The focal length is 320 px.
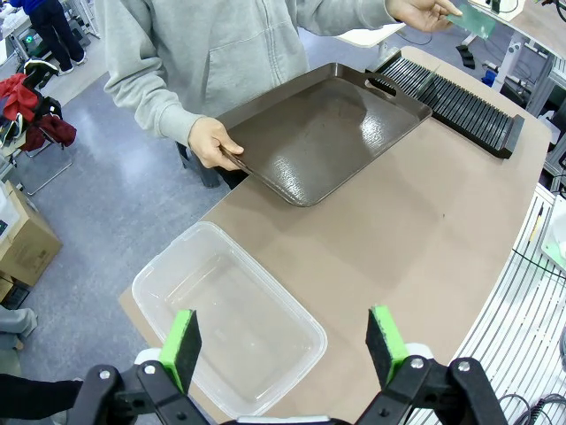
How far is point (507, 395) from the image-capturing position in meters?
0.555

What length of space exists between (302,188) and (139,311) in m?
0.421

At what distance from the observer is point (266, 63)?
68.2 centimetres

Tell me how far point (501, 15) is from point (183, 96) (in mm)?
1613

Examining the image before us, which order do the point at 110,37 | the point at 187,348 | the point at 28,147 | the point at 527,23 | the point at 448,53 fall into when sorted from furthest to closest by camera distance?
the point at 448,53 > the point at 28,147 > the point at 527,23 > the point at 110,37 > the point at 187,348

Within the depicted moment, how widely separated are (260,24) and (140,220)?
56.65 inches

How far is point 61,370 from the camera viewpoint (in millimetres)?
1331

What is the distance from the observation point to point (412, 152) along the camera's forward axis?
73.0 cm

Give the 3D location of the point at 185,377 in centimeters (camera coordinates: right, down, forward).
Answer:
(-3.9, 6.5, 11.4)

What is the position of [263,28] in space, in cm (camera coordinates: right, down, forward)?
(-4.3, -41.1, 61.6)

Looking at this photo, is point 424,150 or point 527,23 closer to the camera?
point 424,150

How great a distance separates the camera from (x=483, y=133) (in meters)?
0.725

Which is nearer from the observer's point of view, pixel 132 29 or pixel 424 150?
pixel 132 29

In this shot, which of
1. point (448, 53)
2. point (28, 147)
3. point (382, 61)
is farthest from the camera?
point (448, 53)

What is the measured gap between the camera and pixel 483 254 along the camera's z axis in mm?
597

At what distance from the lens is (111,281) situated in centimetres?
157.2

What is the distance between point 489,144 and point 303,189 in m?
0.559

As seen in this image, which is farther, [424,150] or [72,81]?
[72,81]

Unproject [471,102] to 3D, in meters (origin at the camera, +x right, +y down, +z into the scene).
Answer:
(0.552, -0.336, 0.781)

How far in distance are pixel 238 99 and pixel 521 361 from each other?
962 mm

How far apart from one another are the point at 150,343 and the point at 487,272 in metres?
0.714

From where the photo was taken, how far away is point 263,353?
549 mm

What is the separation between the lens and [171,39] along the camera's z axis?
1.854 ft
